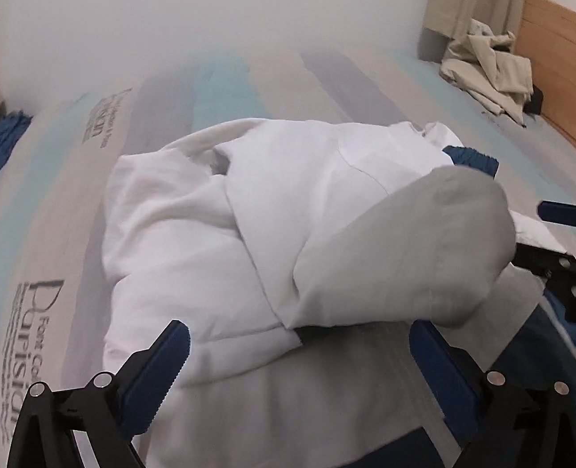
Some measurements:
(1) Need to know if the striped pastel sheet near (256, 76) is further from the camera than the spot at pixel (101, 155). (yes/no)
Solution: Yes.
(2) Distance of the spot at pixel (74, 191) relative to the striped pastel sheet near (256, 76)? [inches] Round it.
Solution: Approx. 18in.
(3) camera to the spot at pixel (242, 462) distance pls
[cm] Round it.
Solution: Approx. 11cm.
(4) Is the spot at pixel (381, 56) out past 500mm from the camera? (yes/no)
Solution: Yes.
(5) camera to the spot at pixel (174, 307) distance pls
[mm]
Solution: Approx. 155mm.
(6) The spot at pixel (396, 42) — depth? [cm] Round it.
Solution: Approx. 76cm.
